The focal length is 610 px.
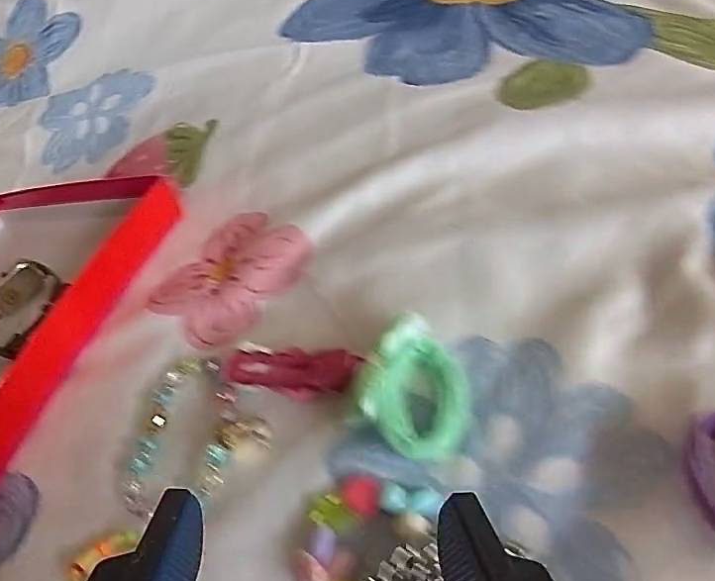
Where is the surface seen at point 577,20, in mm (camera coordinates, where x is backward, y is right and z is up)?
(-354, 146, 179)

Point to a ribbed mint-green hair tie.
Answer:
(416, 397)

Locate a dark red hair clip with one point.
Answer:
(292, 367)

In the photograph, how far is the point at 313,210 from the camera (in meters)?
0.289

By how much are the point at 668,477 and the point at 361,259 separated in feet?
0.497

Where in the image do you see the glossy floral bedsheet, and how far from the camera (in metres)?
(500, 164), 0.275 metres

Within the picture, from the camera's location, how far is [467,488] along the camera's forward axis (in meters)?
0.182

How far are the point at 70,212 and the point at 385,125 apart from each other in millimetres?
218

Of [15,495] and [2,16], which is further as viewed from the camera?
[2,16]

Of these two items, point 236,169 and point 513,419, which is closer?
point 513,419

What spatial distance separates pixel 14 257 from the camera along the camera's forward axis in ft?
1.224

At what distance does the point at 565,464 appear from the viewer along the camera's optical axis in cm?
17.9

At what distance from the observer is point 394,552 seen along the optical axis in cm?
17.0

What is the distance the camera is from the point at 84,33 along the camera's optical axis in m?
0.492

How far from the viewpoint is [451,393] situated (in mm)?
201

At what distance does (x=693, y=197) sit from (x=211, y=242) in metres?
0.231

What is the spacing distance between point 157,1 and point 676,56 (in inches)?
16.51

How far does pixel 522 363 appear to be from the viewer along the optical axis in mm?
207

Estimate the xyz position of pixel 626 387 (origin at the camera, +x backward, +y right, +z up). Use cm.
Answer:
(-18.9, 9.1, -3.1)

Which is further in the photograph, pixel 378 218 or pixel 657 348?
pixel 378 218
